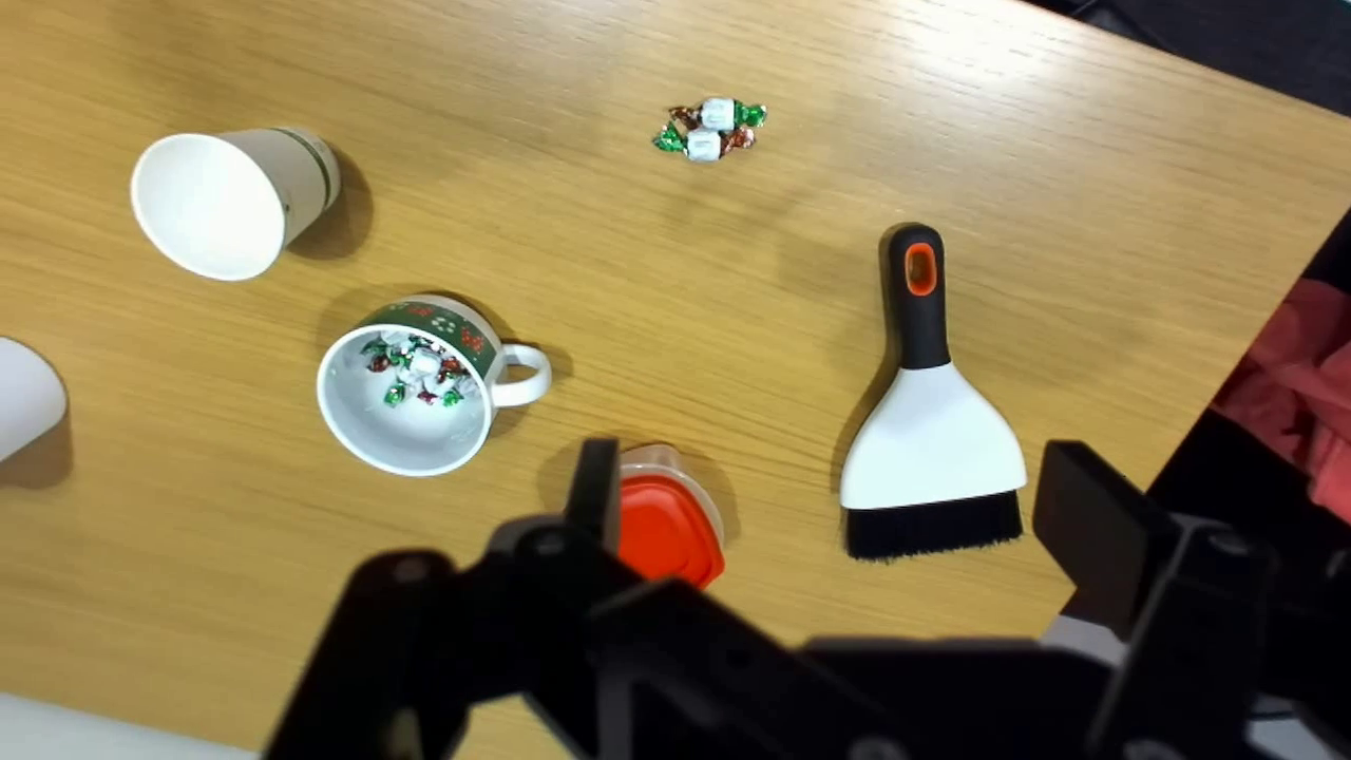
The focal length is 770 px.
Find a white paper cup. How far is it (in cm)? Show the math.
Pixel: (236, 200)
Endpoints: (231, 132), (241, 281)
Span in pixels = sqrt((241 - 231)**2 + (281 - 132)**2) = 149 px
Real span ~ 8.8 cm
Distance = focal length * real span / span in pixels = 770 * 8.8 / 149 = 45.5 cm
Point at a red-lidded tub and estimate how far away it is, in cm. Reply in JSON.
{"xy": [668, 534], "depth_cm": 58.6}
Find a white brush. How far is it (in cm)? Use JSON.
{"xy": [935, 443], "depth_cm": 60.0}
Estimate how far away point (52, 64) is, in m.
0.53
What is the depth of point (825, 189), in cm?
54.1
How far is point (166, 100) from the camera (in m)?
0.54
